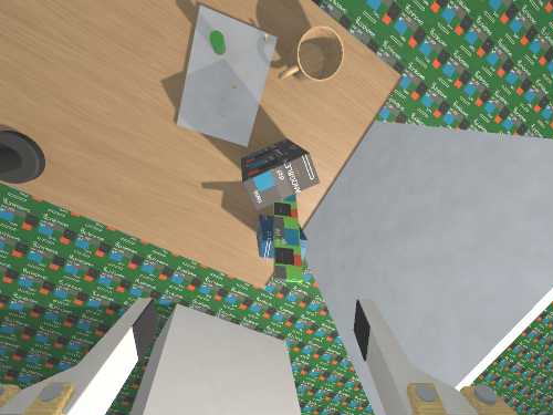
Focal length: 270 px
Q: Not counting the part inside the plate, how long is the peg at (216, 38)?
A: 6.9cm
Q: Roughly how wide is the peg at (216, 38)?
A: 2.1cm
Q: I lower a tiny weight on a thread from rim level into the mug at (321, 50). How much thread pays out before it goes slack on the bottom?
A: 8.9cm
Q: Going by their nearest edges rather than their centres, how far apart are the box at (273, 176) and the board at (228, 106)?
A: 1.6cm
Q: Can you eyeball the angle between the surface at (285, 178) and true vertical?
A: 90°
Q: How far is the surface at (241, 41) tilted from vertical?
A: 90°
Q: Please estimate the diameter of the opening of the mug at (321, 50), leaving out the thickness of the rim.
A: 7.0cm
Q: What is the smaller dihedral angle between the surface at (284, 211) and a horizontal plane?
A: 58°
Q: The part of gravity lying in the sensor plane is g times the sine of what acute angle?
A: 21°
